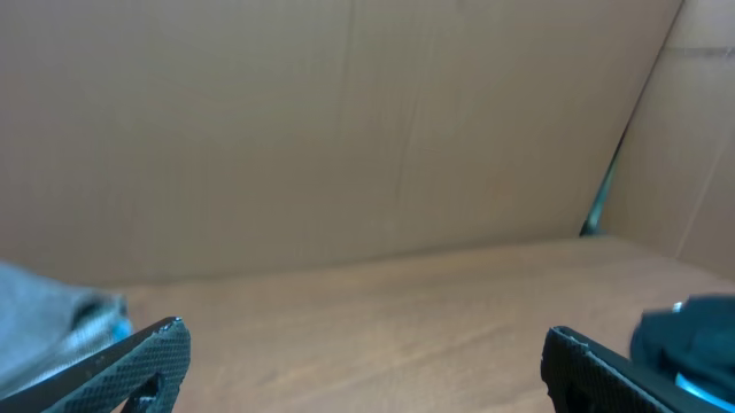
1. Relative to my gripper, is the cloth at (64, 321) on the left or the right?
left
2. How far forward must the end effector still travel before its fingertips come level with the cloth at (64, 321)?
Approximately 18.2 centimetres.
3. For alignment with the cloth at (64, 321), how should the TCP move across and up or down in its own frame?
Left: 27.3 centimetres, down: 16.7 centimetres.
